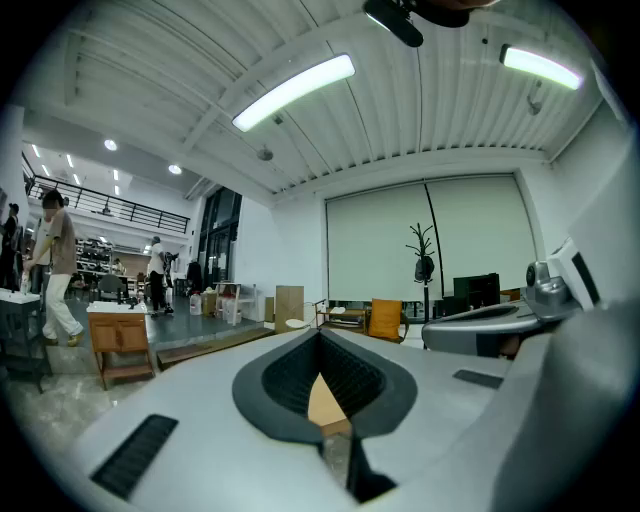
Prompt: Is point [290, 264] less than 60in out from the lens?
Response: nope

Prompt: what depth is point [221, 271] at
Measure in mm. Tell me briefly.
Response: Point [221, 271] is at a depth of 4344mm.

